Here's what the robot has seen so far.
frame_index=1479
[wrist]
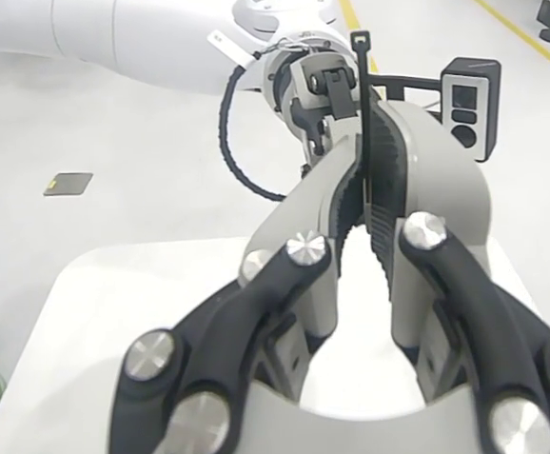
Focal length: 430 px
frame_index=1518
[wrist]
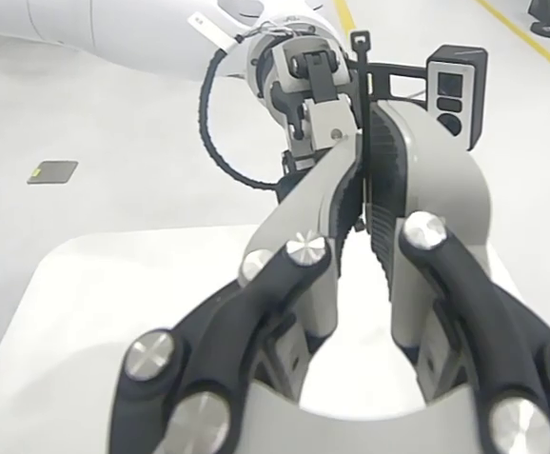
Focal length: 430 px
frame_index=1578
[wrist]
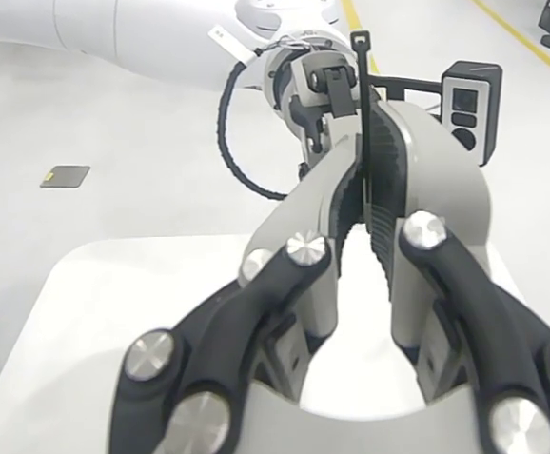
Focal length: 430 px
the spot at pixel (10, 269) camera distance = 5 feet
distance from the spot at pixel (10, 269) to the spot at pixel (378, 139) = 5 feet
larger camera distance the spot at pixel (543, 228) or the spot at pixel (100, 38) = the spot at pixel (543, 228)
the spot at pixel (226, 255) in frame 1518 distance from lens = 2 feet
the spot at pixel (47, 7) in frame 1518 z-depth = 1 foot
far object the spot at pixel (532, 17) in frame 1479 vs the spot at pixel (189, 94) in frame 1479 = the spot at pixel (532, 17) in frame 1479
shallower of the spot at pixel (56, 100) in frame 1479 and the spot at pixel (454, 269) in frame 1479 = the spot at pixel (454, 269) in frame 1479
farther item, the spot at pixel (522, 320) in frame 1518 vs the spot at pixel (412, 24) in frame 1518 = the spot at pixel (412, 24) in frame 1518
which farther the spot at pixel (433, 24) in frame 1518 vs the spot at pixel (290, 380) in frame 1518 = the spot at pixel (433, 24) in frame 1518
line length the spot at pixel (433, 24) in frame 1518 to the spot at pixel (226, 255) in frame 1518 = 10 feet
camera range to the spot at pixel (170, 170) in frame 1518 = 6 feet
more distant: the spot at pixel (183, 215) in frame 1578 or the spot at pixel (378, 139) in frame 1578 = the spot at pixel (183, 215) in frame 1578
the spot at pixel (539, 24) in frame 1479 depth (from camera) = 10 feet
